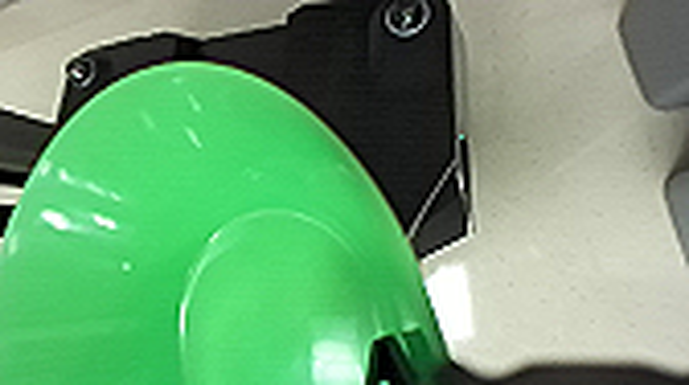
<question>Give the depth of the green bowl @ 207,235 relative to the camera.
Options: 3.8in | 7.8in | 0.9in | 1.8in</question>
<answer>7.8in</answer>
<question>Which is further into the scene, the spot at 678,309 or the spot at 321,47?
Options: the spot at 321,47 | the spot at 678,309</question>
<answer>the spot at 678,309</answer>
<question>How far are the spot at 256,235 and the green bowl @ 207,235 from each other in inches?</question>
<answer>1.2in</answer>
<question>Which is at a greater distance from the camera, the spot at 256,235 or the spot at 272,133?
Options: the spot at 256,235 | the spot at 272,133</question>
<answer>the spot at 256,235</answer>
